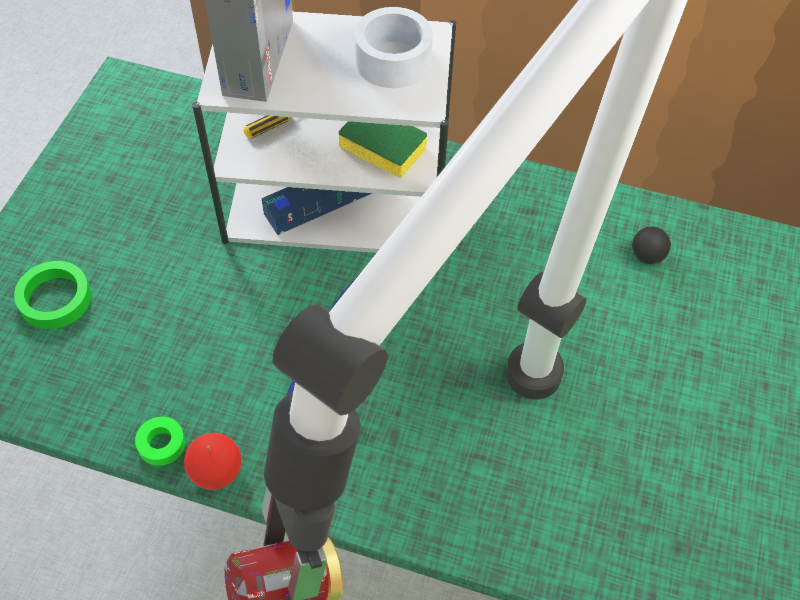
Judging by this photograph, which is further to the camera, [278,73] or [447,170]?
[278,73]

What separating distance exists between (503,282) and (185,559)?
3.548ft

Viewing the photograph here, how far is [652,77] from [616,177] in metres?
0.132

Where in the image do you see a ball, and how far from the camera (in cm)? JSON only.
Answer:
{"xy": [651, 245], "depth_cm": 149.0}

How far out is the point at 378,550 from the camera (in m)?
1.279

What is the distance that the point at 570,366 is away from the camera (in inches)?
56.37

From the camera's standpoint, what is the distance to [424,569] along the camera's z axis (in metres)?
1.272

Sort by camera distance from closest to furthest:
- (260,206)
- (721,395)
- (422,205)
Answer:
1. (422,205)
2. (721,395)
3. (260,206)

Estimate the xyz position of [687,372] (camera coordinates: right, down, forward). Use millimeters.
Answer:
(408, 103, 1430)

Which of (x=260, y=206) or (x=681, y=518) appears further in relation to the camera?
(x=260, y=206)

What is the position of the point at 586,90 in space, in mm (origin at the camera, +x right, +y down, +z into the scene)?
(354, -397, 1912)

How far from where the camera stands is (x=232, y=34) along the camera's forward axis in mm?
1215

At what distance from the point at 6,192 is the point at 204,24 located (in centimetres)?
96.0

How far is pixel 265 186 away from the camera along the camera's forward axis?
1.591m

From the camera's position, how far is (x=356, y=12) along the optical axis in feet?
6.341

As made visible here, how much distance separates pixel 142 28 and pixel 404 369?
206.8 centimetres

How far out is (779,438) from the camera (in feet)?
4.510

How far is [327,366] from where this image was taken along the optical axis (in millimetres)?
732

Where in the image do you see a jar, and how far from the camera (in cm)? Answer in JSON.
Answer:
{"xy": [274, 573], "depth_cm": 93.7}
